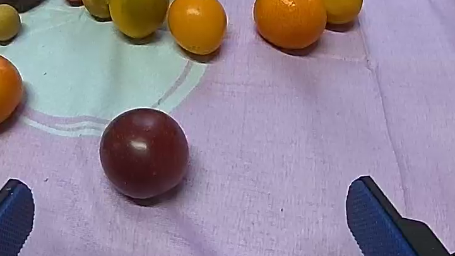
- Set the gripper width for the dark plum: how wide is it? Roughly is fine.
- 38 millimeters
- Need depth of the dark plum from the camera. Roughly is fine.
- 153 millimeters
